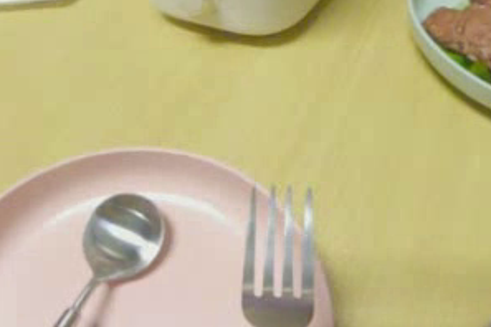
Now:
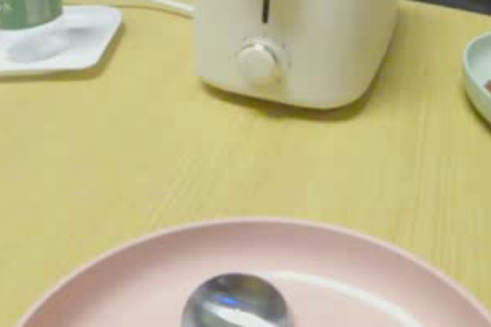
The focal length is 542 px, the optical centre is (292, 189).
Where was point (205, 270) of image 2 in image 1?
[108, 189]
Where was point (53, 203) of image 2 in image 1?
[18, 128]
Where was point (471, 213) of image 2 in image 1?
[372, 147]
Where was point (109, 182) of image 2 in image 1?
[63, 108]
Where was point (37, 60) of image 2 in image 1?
out of view
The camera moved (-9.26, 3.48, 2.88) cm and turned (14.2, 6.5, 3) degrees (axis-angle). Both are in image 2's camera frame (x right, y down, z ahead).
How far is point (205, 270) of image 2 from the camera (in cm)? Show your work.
Match in image 1: (108, 189)
Lens distortion: too large to triangulate
Depth ≈ 24.1 cm
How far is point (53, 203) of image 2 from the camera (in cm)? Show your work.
Match in image 1: (18, 128)
Lens distortion: too large to triangulate
Depth ≈ 29.2 cm
